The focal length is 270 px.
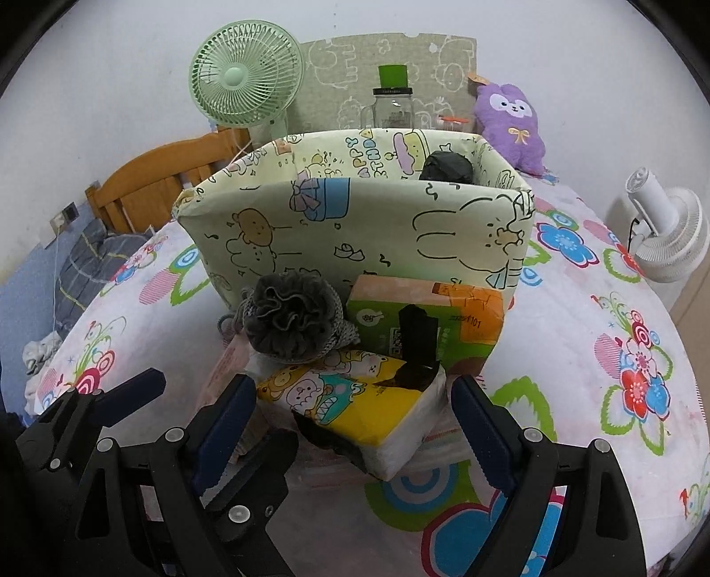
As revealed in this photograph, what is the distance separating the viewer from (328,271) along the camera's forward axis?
0.477 feet

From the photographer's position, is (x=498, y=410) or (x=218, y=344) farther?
(x=218, y=344)

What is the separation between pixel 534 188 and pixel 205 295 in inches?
18.71

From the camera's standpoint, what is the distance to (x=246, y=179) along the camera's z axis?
18.9 centimetres

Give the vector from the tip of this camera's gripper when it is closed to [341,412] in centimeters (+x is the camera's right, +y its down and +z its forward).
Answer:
(-0.5, 0.2, -3.7)

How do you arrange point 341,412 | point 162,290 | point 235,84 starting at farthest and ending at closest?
point 235,84
point 162,290
point 341,412

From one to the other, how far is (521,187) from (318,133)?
198 millimetres

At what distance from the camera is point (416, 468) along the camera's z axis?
0.369 feet

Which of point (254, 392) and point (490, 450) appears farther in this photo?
point (254, 392)

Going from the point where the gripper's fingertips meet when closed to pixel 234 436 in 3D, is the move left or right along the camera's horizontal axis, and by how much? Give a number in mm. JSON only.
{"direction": "left", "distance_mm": 45}

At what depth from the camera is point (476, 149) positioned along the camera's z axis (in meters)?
0.183

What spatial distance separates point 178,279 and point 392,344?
24.2 centimetres

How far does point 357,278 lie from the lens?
0.133 m

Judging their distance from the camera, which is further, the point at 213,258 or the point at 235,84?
the point at 235,84

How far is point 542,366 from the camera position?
0.455 feet

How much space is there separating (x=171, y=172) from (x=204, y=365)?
81.1 cm

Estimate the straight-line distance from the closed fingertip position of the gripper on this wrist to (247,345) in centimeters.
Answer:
7.9

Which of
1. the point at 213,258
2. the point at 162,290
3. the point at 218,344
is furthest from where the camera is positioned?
the point at 162,290

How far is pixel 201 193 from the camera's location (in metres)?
0.149

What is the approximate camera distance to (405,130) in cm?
20.4

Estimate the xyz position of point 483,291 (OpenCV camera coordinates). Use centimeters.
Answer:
(5.9, -0.6, 11.3)

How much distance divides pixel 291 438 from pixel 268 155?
226 mm

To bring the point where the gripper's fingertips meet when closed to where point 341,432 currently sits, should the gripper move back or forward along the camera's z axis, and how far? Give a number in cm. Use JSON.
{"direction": "back", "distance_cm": 4.3}

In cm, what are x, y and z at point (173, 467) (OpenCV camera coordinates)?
(-4.9, 4.5, 5.3)

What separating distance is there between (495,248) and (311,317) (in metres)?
0.086

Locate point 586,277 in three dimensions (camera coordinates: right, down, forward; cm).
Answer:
(22.2, -2.5, 18.8)

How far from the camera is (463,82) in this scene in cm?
40.9
